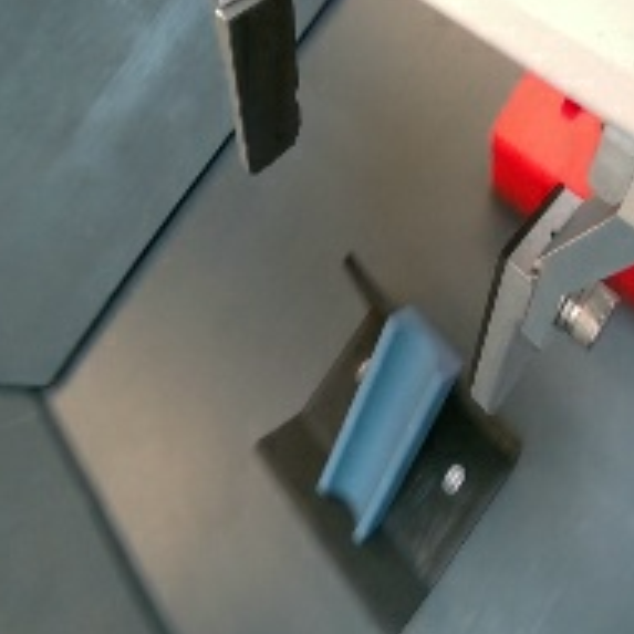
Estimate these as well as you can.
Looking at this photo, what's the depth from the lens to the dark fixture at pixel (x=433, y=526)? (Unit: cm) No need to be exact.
Approx. 31 cm
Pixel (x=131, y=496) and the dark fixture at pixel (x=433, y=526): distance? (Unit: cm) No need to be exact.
Approx. 22 cm
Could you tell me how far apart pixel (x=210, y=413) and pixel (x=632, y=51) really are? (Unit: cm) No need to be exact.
Approx. 34 cm
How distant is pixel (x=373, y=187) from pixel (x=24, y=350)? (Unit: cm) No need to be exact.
Approx. 29 cm
